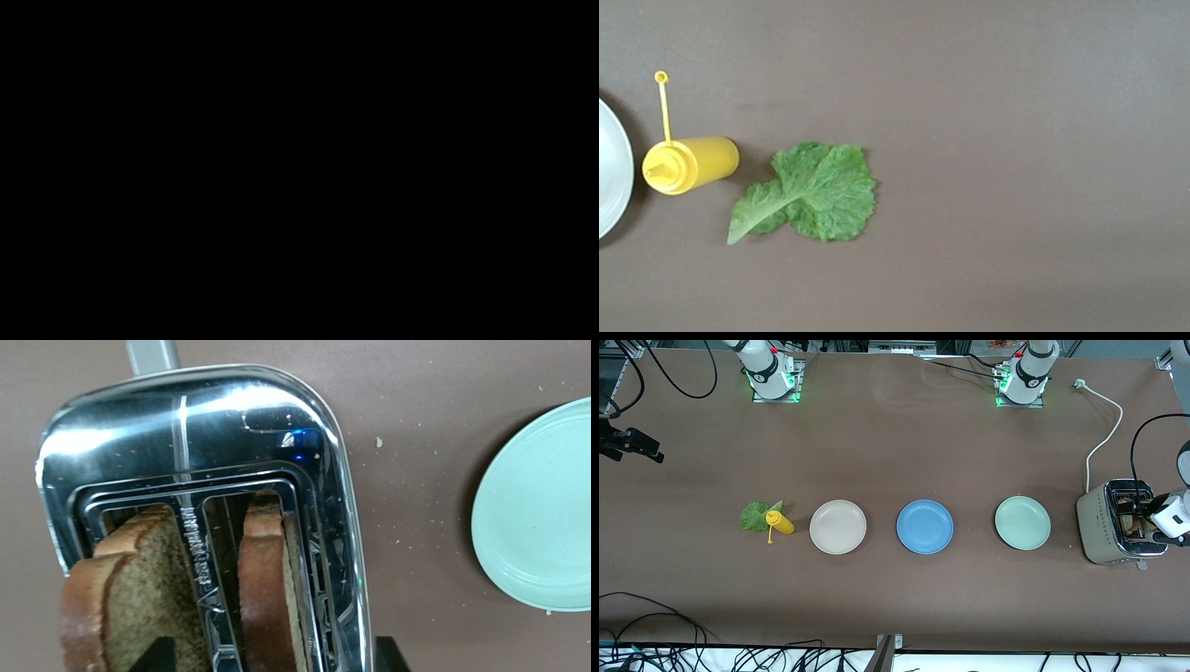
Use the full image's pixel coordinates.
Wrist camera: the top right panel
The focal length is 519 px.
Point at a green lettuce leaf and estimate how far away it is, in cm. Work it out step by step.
Pixel: (817, 193)
Endpoints: (743, 194), (876, 190)
Size in pixels = √((876 - 743)² + (194 - 190)²) = 133 px
Actual size ≈ 14.7 cm
Depth = focal length × actual size / size in pixels = 519 × 14.7 / 133 = 57.4 cm
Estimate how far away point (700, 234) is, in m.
0.598
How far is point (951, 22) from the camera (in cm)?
56.6
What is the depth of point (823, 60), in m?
0.573
